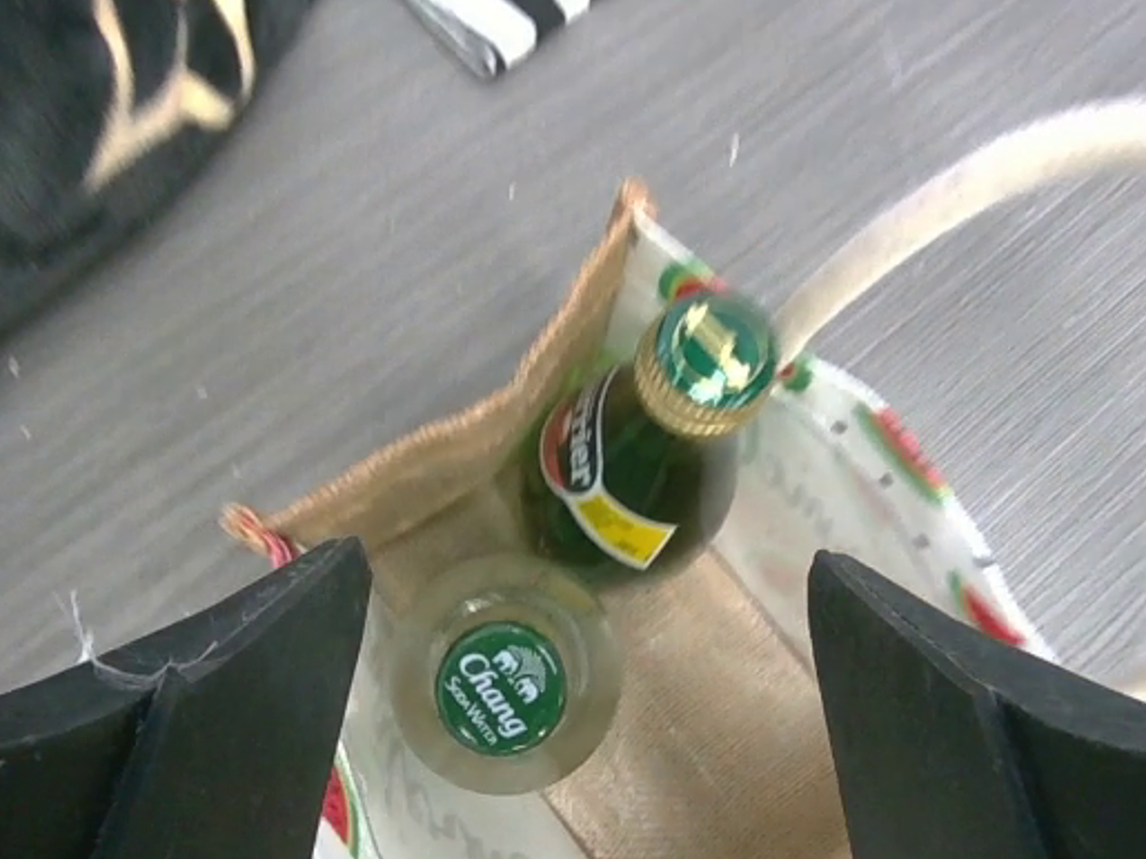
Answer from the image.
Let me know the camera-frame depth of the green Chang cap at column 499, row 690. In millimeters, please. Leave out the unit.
172
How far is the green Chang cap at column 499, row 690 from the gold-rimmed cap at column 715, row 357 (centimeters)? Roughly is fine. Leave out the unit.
8
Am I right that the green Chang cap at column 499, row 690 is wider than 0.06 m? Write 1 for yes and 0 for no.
0
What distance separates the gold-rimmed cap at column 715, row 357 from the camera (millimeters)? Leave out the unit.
170
